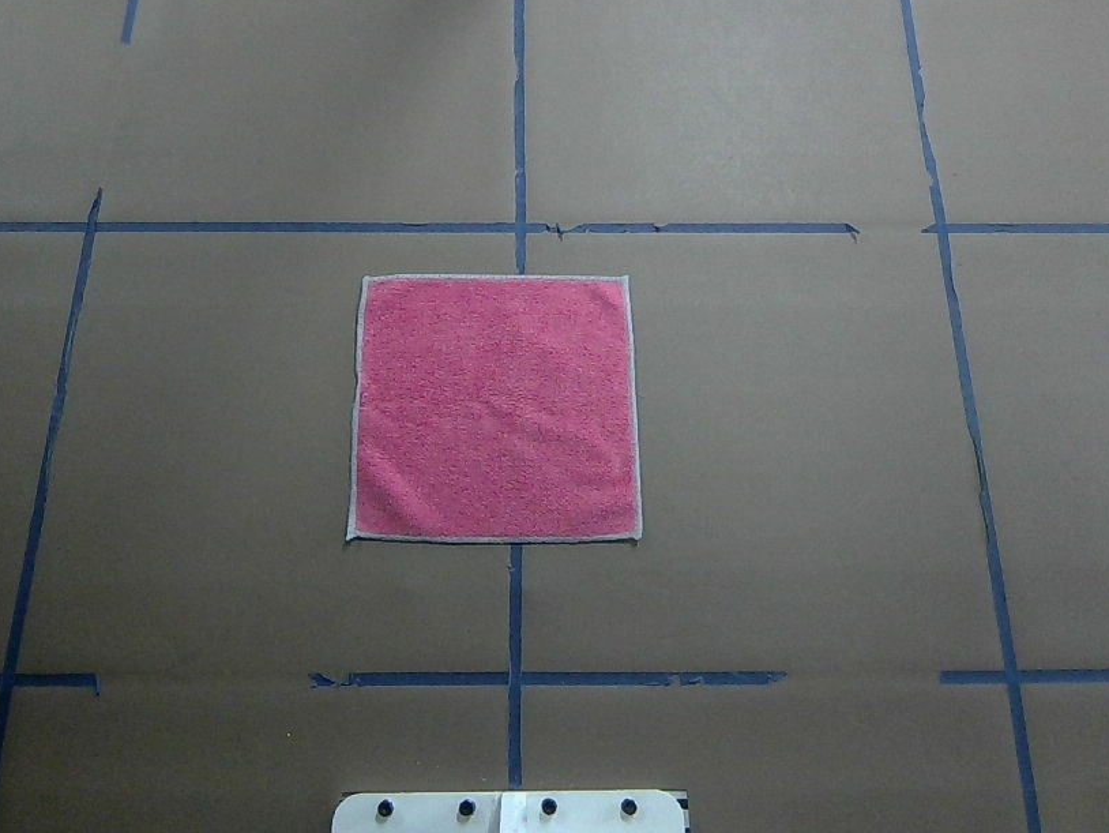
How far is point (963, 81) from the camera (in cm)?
96.3
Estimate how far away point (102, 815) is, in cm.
71.7
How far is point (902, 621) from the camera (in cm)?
77.4
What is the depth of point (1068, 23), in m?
0.983
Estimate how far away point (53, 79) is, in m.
0.947
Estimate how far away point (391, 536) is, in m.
0.794
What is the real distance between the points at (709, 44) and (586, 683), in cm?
63.0
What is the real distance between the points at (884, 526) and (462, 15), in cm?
64.3
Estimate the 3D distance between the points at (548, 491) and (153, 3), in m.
0.648
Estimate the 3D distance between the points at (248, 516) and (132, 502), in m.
0.098
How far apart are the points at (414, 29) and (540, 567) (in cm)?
55.6
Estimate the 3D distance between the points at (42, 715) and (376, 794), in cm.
26.9
